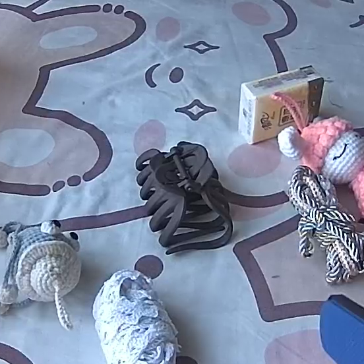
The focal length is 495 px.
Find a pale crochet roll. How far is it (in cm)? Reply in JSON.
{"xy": [137, 333], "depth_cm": 29.7}
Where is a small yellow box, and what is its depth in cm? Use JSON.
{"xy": [281, 103], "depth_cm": 41.0}
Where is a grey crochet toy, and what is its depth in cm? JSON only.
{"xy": [41, 264], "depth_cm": 32.0}
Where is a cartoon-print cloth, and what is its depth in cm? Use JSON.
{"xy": [93, 73], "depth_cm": 50.7}
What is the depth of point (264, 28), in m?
0.552
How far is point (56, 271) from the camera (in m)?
0.318
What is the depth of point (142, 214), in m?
0.398
